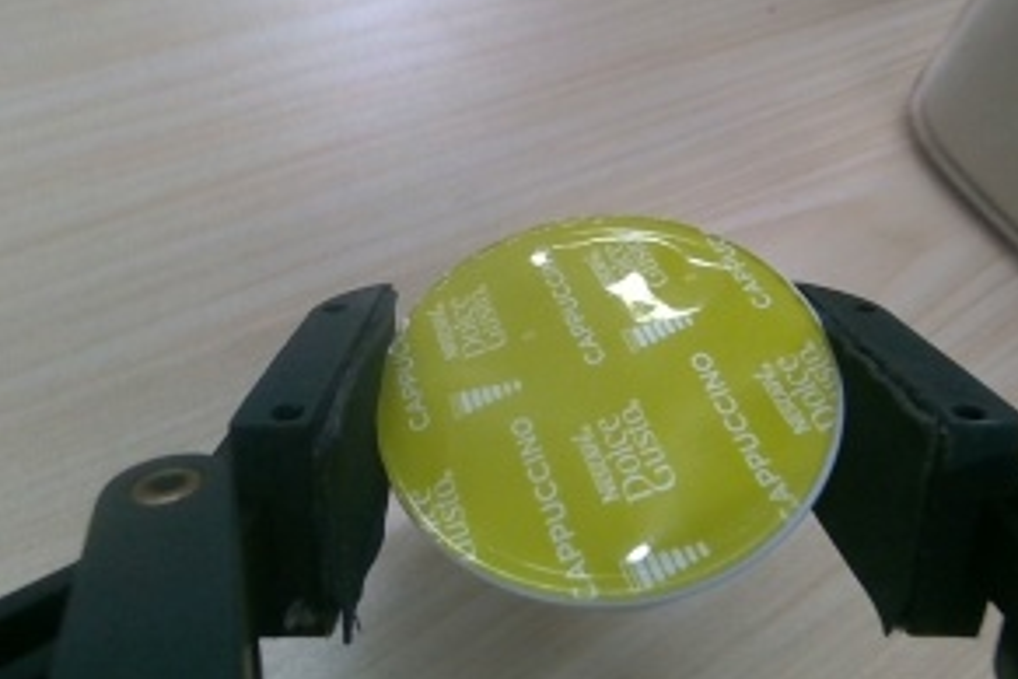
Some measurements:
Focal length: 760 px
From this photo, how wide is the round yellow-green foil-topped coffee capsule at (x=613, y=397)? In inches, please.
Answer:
1.9 inches
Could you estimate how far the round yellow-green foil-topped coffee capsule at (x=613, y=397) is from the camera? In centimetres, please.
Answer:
7.6 centimetres
